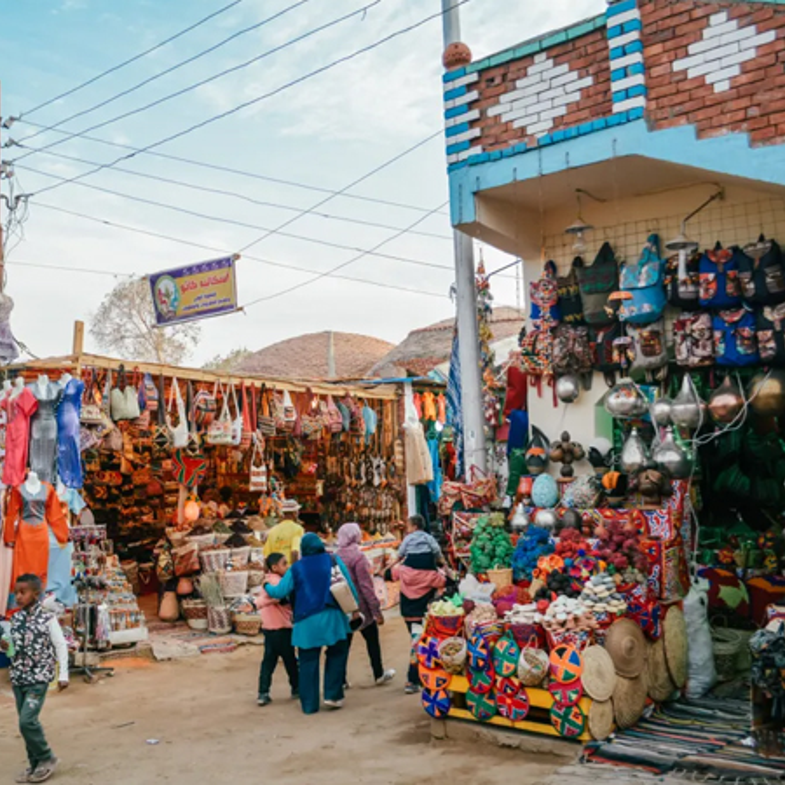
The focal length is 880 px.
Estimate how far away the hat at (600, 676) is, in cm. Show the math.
Edge pixels: (598, 644), (598, 701)
Actual size ≈ 36.4 cm
Size in the image = 701 - 644 = 57 px
Distance from the camera = focal length · actual size / size in the image = 880 · 36.4 / 57 = 562.0 cm
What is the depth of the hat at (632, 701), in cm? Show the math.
Edge pixels: (619, 675), (623, 729)
Actual size ≈ 36.4 cm
Size in the image = √((623 - 619)² + (729 - 675)²) = 54 px
Distance from the camera = focal length · actual size / size in the image = 880 · 36.4 / 54 = 593.2 cm
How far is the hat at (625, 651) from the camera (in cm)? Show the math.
Edge pixels: (625, 617), (625, 677)
Actual size ≈ 40.3 cm
Size in the image = 677 - 617 = 60 px
Distance from the camera = focal length · actual size / size in the image = 880 · 40.3 / 60 = 591.1 cm
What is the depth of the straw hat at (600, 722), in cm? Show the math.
Edge pixels: (600, 701), (600, 740)
Actual size ≈ 25.1 cm
Size in the image = 740 - 701 = 39 px
Distance from the camera = focal length · actual size / size in the image = 880 · 25.1 / 39 = 566.4 cm
